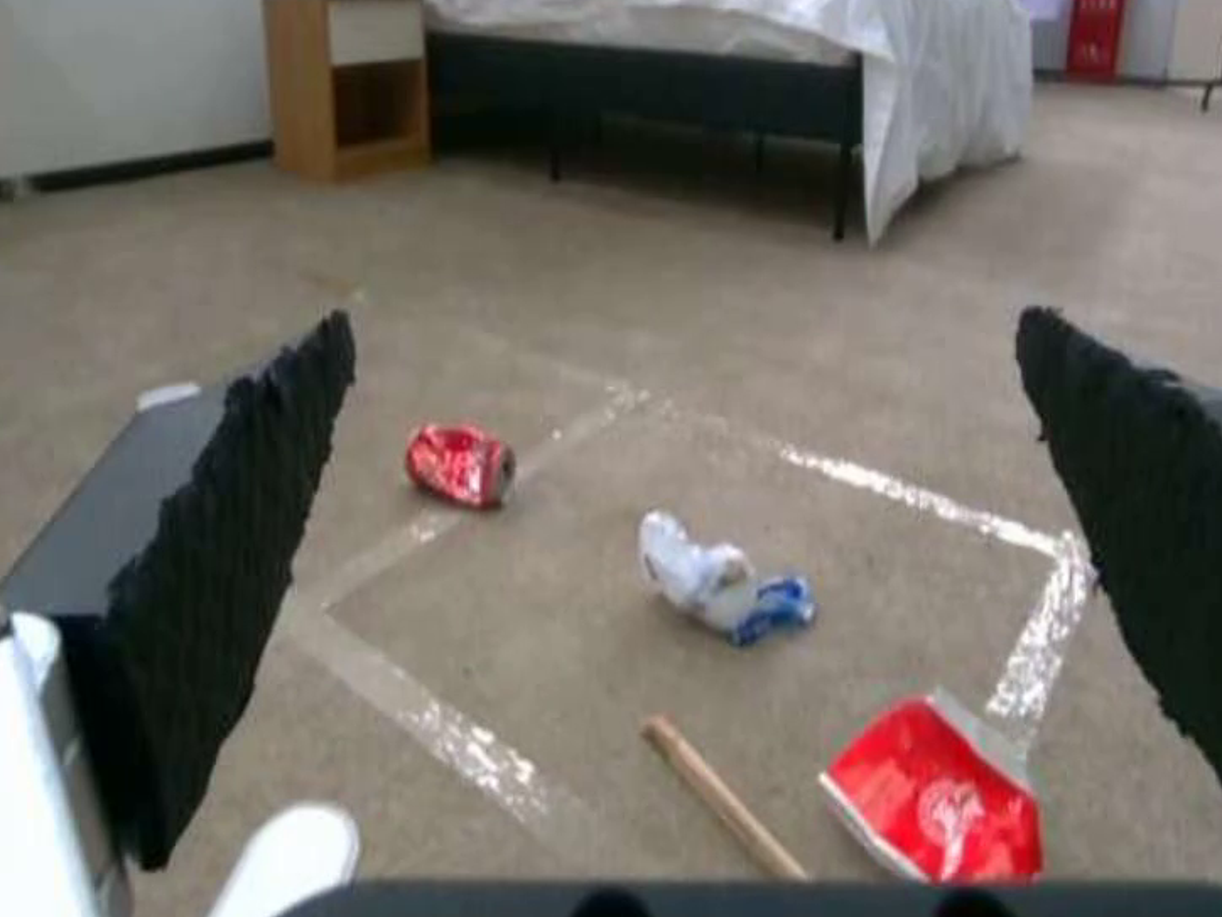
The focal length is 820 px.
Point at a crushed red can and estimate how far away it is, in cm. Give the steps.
Position in the image: (454, 461)
Opposite edges: (410, 442), (512, 483)
Apparent size = √((512 − 410)² + (483 − 442)²) = 110 px
Physical size ≈ 14.0 cm
Distance = focal length × physical size / apparent size = 820 × 14.0 / 110 = 104.4 cm
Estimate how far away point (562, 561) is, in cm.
92.9
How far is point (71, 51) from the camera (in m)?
2.366
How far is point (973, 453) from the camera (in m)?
1.163
